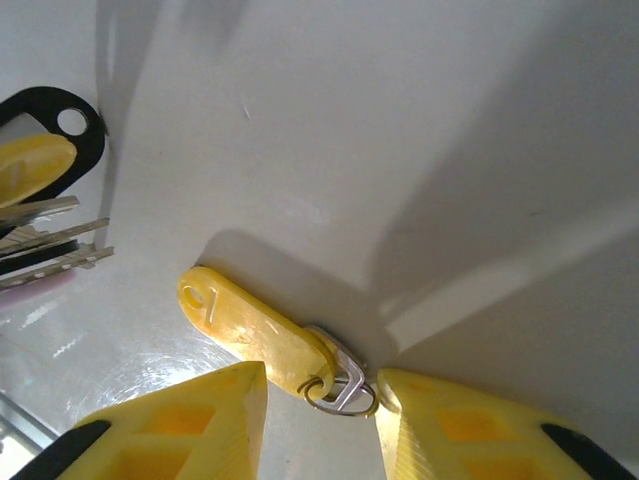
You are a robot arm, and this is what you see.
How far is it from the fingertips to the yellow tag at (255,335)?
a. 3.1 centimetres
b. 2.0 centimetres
b
